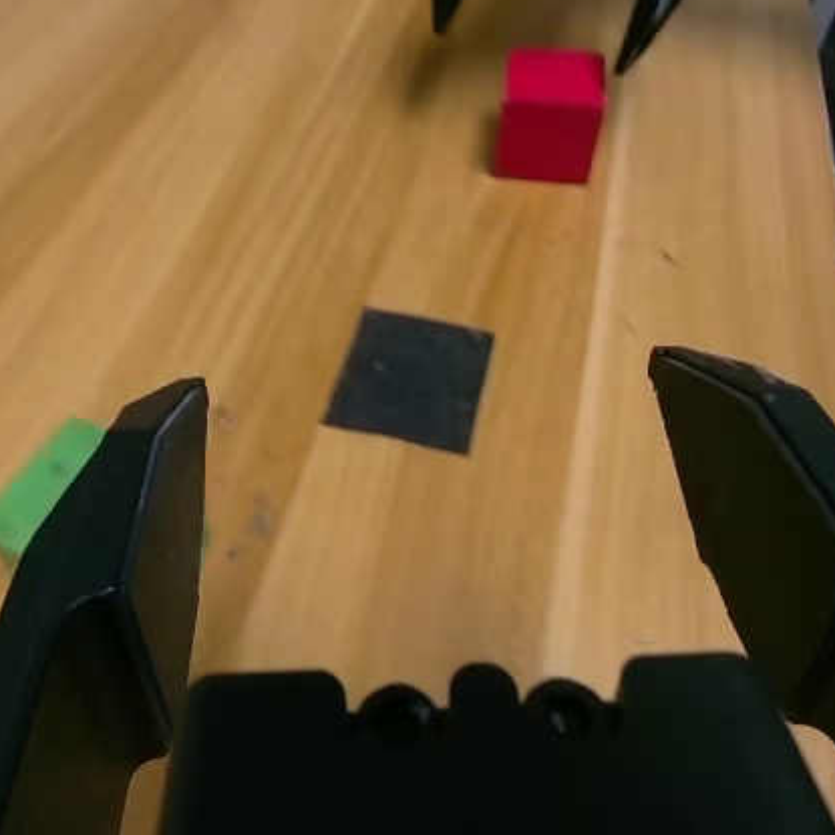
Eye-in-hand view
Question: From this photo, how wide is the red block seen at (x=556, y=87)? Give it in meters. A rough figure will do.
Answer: 0.04 m.

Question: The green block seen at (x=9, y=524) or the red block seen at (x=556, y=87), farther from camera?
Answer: The red block.

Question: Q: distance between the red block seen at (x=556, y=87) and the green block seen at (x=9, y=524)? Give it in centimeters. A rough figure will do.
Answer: 27 cm.

